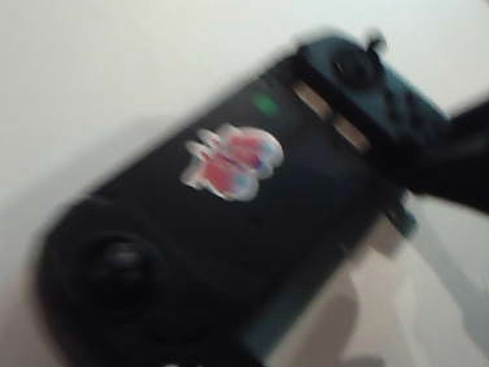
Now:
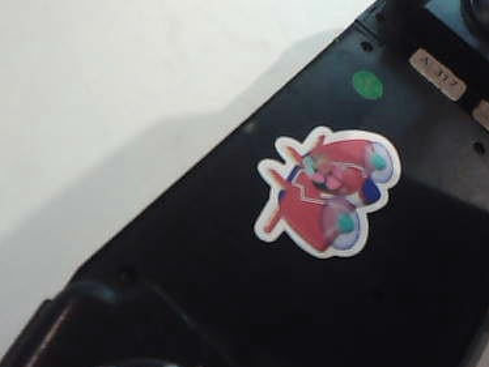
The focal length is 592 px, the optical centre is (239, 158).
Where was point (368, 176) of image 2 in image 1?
[260, 157]
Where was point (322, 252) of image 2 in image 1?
[227, 197]
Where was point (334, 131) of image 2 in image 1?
[238, 128]
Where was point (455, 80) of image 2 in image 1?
[324, 103]
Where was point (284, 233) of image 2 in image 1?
[204, 184]
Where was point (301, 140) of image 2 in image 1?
[216, 132]
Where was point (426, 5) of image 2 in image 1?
[303, 54]
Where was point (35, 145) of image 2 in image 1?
[54, 129]
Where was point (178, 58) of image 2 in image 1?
[145, 81]
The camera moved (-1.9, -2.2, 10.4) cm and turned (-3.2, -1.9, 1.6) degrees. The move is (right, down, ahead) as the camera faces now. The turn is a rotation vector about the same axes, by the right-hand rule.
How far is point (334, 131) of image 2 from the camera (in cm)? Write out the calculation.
In image 1: (238, 128)
Lens distortion: small
Without the rotation = (238, 128) rotated by (3.2, 1.9, -1.6) degrees = (256, 94)
Shift in x = 256 - 334 = -78 px
Pixels from centre = 256 - 239 = 17 px
Depth = (focal length * move right - pixels from centre * move ahead) / shift = (592 * (-1.9) - 17 * 10.4) / (-78) = (-1124.8 - 176.8) / (-78) = -1301.6 / (-78) = 16.7 cm
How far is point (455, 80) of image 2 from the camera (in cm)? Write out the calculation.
In image 1: (324, 103)
Lens distortion: small
Without the rotation = (324, 103) rotated by (3.2, 1.9, -1.6) degrees = (343, 66)
Shift in x = 343 - 455 = -112 px
Pixels from centre = 343 - 239 = 104 px
Depth = (focal length * move right - pixels from centre * move ahead) / shift = (592 * (-1.9) - 104 * 10.4) / (-112) = (-1124.8 - 1081.6) / (-112) = -2206.4 / (-112) = 19.7 cm
